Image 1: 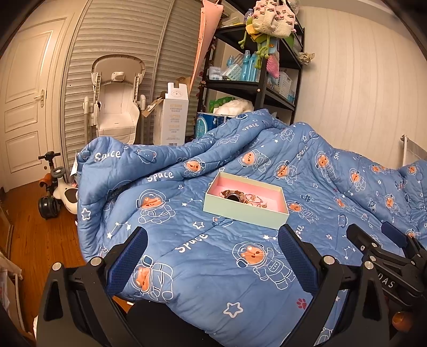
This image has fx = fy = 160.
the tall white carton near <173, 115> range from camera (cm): 67.1
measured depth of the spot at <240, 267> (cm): 24.3
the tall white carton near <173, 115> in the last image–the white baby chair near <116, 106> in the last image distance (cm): 85.3
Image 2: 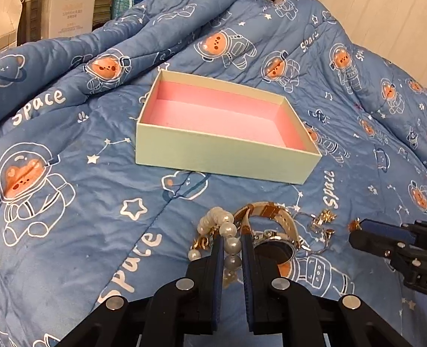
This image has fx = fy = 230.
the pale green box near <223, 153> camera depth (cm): 22.5
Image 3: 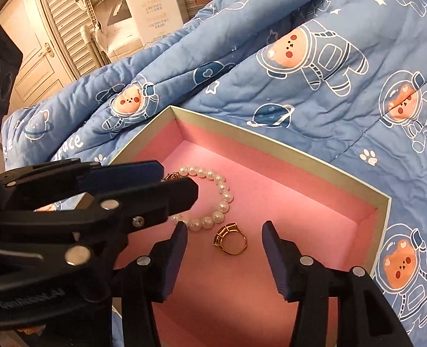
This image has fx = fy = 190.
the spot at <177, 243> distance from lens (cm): 9.3
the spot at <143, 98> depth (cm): 20.5
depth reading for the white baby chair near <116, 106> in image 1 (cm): 111.7
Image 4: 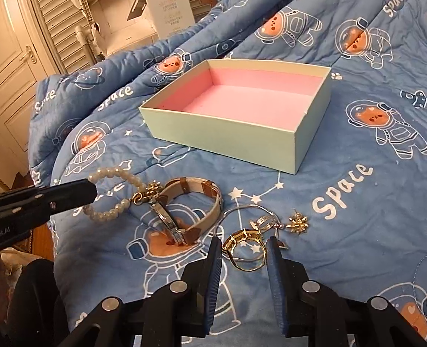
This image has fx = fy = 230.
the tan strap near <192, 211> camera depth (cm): 20.0
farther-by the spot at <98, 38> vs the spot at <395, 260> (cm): 86.2
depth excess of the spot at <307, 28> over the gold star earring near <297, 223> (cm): 13.4
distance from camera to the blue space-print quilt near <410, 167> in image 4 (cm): 16.1
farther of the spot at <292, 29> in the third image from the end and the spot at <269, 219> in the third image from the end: spot at <292, 29> in the third image from the end
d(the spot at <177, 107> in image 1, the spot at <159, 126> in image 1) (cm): 13.0
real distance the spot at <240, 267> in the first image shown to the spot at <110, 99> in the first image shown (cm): 145.7
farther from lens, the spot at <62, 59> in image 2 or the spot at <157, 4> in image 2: spot at <157, 4> in image 2
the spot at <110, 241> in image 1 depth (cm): 26.7
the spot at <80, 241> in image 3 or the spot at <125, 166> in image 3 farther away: spot at <125, 166> in image 3
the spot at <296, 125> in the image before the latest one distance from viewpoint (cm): 18.4
